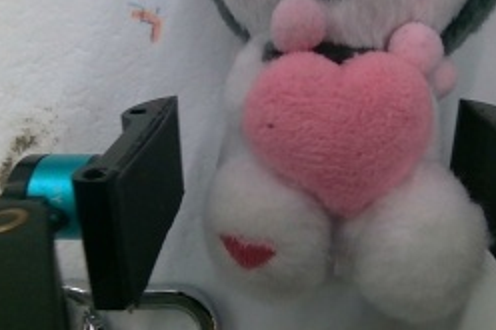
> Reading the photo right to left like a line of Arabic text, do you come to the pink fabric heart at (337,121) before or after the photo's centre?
Before.
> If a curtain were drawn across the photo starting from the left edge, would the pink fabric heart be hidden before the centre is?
No.
